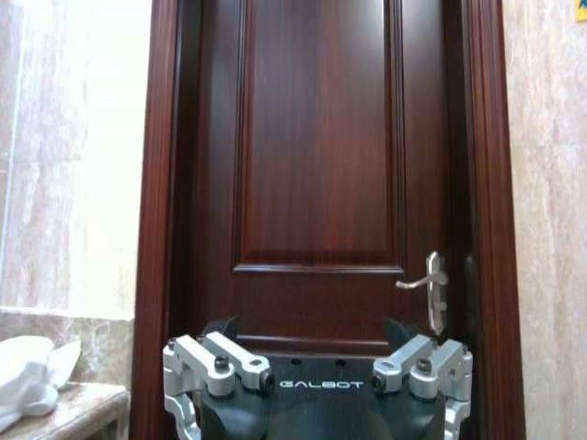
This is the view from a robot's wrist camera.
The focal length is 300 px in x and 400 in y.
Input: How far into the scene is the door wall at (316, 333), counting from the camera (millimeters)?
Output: ~766 millimeters
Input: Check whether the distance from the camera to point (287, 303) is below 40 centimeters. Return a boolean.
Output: false
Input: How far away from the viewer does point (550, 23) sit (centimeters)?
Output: ~66.9 centimeters
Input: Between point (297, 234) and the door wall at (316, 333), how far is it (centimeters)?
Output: ~19.6 centimeters
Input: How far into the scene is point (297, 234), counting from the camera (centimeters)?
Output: ~80.0 centimeters
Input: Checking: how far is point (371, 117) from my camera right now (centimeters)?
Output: ~80.0 centimeters
